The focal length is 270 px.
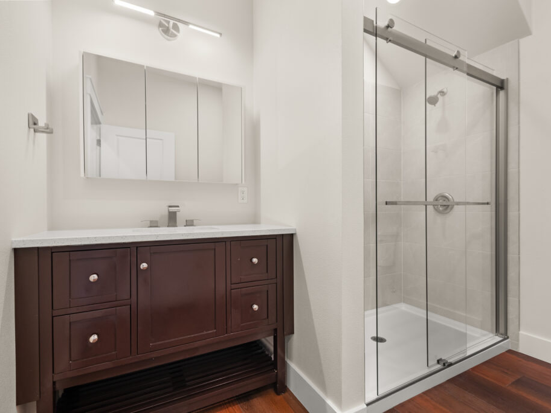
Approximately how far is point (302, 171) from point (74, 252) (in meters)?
1.05

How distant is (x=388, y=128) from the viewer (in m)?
1.43

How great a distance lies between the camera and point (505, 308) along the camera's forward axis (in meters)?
1.86

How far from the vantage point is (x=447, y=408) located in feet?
4.21

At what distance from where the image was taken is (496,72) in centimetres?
184

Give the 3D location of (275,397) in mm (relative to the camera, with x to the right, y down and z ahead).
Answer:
(2, 990, 1403)

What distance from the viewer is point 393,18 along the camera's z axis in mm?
1339

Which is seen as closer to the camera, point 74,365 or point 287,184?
point 74,365

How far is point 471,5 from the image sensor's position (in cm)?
174

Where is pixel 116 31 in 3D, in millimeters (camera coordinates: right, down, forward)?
(-951, -1046, 1618)

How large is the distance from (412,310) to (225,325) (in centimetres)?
109

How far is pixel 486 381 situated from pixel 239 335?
1374 mm

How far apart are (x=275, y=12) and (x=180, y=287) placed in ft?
5.54

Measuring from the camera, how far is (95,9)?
1.57 metres

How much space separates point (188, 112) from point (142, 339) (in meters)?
1.31

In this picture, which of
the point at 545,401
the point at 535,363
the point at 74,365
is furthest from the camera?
the point at 535,363

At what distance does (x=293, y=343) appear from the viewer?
148 cm

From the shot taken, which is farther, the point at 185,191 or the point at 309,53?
the point at 185,191

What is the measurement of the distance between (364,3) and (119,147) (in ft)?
4.80

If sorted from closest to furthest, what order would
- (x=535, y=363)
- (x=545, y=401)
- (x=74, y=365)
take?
1. (x=74, y=365)
2. (x=545, y=401)
3. (x=535, y=363)

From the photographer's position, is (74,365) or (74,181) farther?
(74,181)

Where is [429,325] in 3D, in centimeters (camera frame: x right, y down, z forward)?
(89, 69, 157)

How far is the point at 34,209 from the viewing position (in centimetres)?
123
